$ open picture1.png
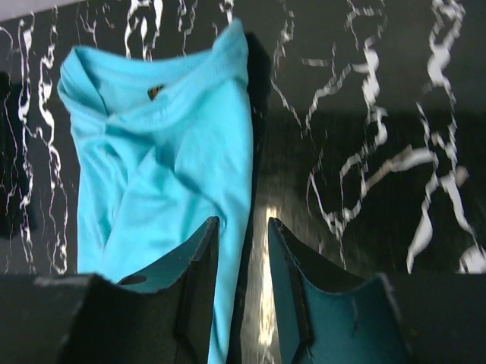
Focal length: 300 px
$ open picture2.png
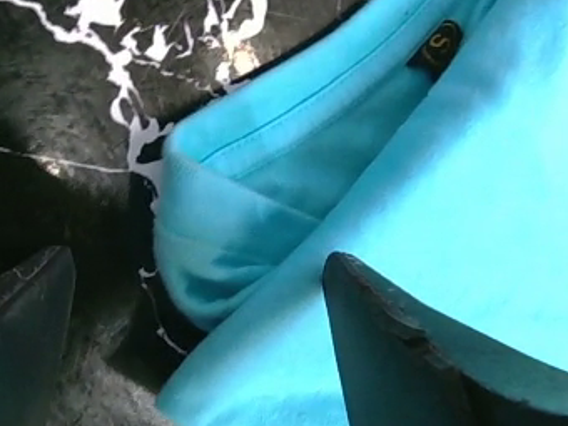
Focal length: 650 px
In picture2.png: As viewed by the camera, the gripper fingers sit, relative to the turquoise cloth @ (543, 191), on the left.
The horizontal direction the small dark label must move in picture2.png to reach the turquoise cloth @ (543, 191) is right.
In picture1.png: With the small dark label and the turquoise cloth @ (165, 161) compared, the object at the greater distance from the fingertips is the small dark label.
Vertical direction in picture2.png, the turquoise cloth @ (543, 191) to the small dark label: up.
